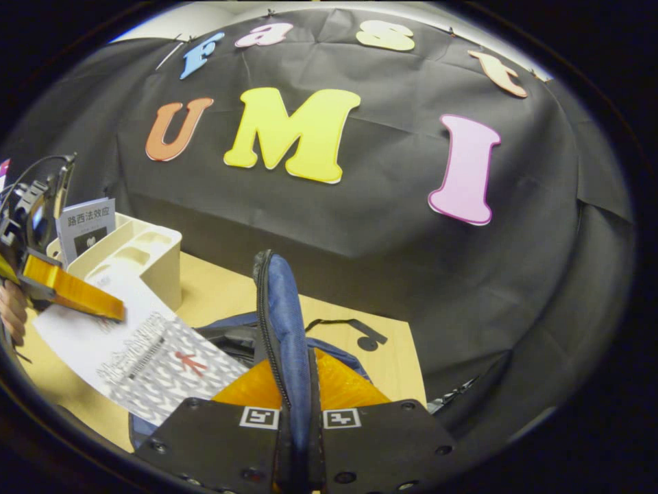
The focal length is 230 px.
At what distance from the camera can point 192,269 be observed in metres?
0.591

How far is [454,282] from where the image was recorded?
0.509m

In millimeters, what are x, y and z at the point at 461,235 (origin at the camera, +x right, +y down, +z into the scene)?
(318, -38, 472)

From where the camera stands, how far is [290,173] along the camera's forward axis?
0.527 meters

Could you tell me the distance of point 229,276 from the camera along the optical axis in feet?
2.014

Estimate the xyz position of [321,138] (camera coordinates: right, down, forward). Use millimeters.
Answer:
(-10, -299, 488)

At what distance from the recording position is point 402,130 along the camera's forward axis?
0.443 meters

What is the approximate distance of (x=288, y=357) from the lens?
101 millimetres

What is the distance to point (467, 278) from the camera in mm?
495

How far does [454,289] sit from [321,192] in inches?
17.13

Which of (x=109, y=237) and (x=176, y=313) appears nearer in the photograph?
(x=109, y=237)

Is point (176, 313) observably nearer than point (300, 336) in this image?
No

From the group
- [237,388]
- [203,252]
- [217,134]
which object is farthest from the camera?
[203,252]

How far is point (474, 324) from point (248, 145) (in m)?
0.835

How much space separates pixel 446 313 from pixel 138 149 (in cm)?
126.4

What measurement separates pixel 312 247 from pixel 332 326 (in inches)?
8.95

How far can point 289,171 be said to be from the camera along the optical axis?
0.525 meters
